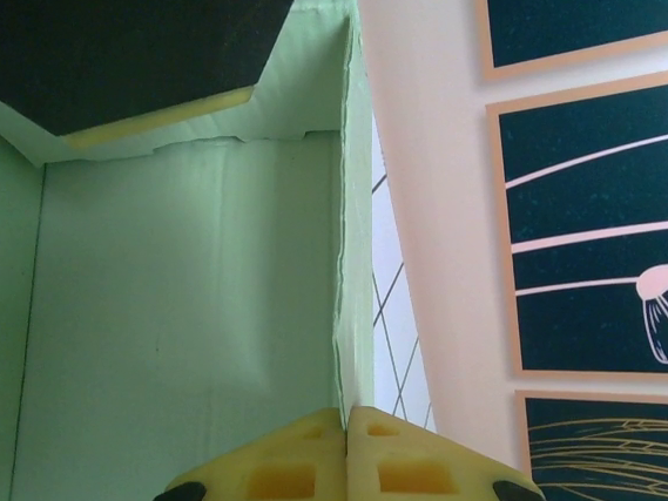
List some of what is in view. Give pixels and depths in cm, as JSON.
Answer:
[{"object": "paper box", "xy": [194, 327], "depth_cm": 14.2}]

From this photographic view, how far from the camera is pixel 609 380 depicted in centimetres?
53.0

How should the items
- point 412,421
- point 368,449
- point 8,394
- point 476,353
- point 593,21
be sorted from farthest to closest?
point 476,353, point 412,421, point 593,21, point 8,394, point 368,449

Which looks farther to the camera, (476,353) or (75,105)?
(476,353)

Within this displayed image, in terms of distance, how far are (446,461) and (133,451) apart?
106 mm

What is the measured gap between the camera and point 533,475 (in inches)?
24.58

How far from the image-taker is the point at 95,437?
0.137 m

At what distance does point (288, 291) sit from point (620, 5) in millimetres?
414

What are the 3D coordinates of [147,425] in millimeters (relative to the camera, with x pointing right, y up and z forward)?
(-56, -52, 137)

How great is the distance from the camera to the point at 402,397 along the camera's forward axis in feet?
1.553

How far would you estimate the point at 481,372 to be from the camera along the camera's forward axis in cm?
57.9

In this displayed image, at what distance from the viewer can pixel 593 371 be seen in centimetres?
53.2

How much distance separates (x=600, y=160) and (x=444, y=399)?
34.7 centimetres

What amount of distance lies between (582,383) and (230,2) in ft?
1.967

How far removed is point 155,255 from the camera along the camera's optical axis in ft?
0.482

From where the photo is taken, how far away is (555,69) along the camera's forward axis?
0.421m

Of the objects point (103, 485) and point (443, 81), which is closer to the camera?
point (103, 485)

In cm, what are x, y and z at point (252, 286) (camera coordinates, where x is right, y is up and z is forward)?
(-2.5, -1.1, 14.2)
